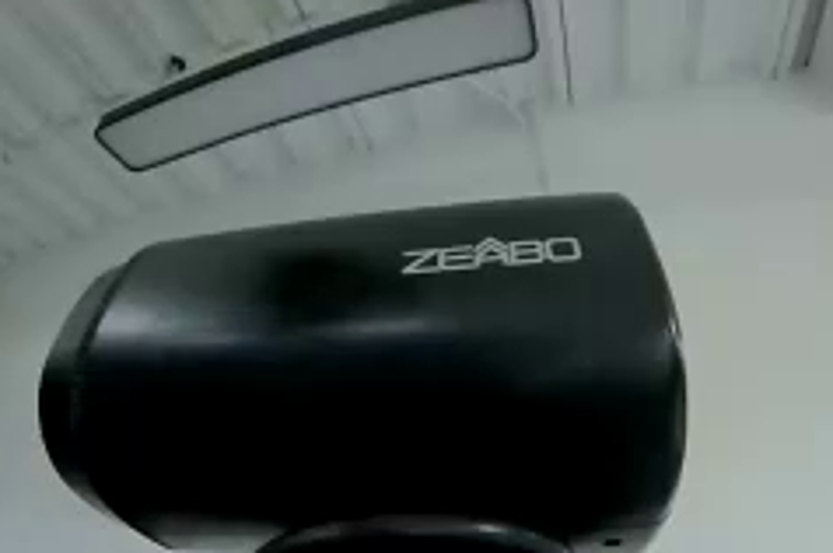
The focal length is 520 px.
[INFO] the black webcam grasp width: 58 millimeters
